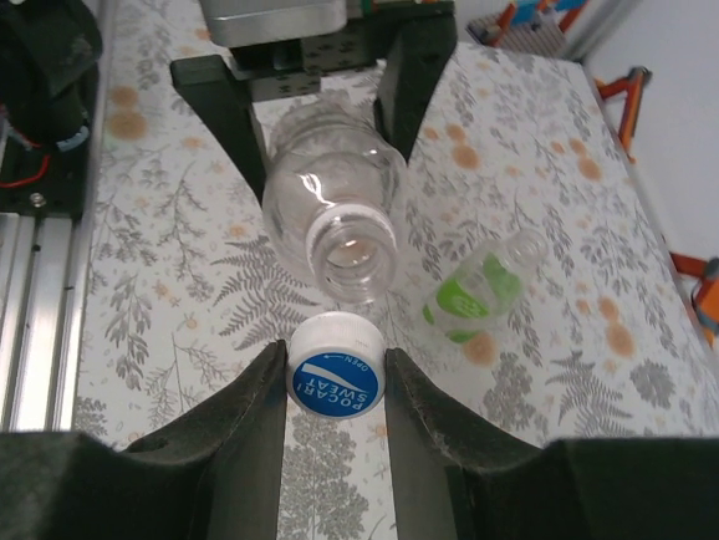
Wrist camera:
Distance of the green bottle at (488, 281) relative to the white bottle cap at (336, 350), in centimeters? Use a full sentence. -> The distance of the white bottle cap at (336, 350) from the green bottle at (488, 281) is about 29.8 centimeters.
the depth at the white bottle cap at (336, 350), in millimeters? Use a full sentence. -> From the lens, the white bottle cap at (336, 350) is about 138 millimeters away.
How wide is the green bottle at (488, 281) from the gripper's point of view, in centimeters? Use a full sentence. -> The true width of the green bottle at (488, 281) is 5.6 centimeters.
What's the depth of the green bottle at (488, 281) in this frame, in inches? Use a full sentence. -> The green bottle at (488, 281) lies at roughly 16.1 inches from the camera.
